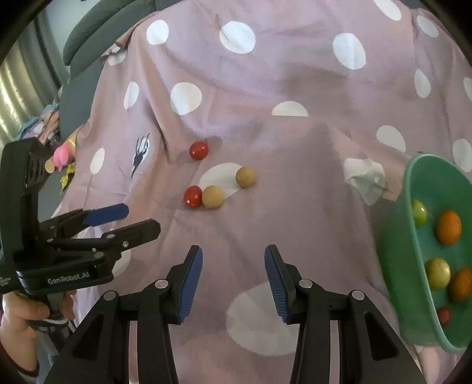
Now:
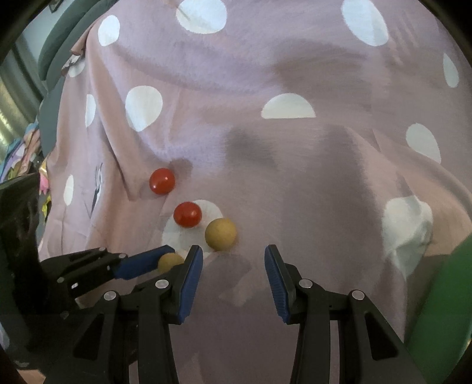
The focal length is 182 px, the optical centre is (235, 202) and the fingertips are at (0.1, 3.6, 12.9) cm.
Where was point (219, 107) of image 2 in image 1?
[243, 105]
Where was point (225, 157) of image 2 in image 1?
[247, 137]
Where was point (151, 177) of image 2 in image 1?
[191, 146]
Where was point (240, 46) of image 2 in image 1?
[262, 65]
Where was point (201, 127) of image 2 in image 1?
[231, 116]
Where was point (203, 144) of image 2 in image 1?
[232, 127]
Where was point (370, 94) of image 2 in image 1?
[350, 103]
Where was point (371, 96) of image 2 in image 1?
[350, 105]
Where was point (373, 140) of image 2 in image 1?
[348, 133]
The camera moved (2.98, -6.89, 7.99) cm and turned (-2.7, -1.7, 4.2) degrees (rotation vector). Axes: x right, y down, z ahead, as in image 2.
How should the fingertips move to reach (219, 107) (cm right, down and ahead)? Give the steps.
Same point in image 1: (243, 105)
Lens distortion: too large to triangulate
Estimated depth ≈ 20.4 cm
Right of the camera ≈ -1.9 cm
Down from the camera ≈ -11.7 cm
Offset = (right, down, depth) - fingertips = (-1.9, -11.7, 20.4) - (0.1, 3.6, 12.9) = (-2.0, -15.3, 7.5) cm
Between the fingers? no
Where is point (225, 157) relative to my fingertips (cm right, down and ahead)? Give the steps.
Same point in image 1: (247, 137)
Lens distortion: too large to triangulate
Estimated depth ≈ 19.1 cm
Right of the camera = (x - centre x) × depth / focal length = (225 - 235) × 19.1 / 182 = -1.0 cm
Down from the camera = (y - centre y) × depth / focal length = (157 - 202) × 19.1 / 182 = -4.7 cm
Offset = (right, down, depth) - fingertips = (-1.0, -4.7, 19.1) - (0.1, 3.6, 12.9) = (-1.1, -8.3, 6.2) cm
Between the fingers? no
